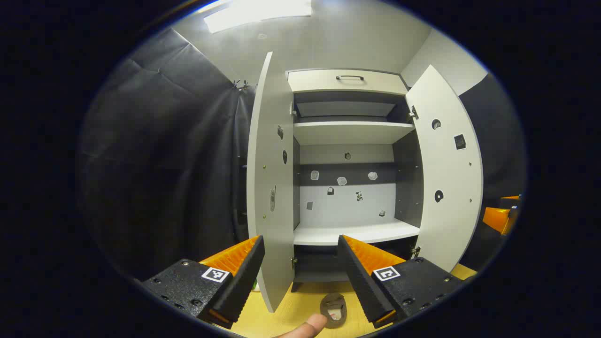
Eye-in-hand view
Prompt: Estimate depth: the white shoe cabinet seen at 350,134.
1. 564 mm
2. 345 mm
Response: 1

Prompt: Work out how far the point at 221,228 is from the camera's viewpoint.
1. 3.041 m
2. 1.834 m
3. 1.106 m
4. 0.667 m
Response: 4

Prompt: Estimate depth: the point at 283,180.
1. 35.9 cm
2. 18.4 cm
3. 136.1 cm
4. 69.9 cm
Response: 1

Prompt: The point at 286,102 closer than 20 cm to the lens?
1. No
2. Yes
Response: 1

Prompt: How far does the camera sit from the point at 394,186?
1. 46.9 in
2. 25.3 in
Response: 2

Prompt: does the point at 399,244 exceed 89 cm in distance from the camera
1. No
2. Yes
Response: 1

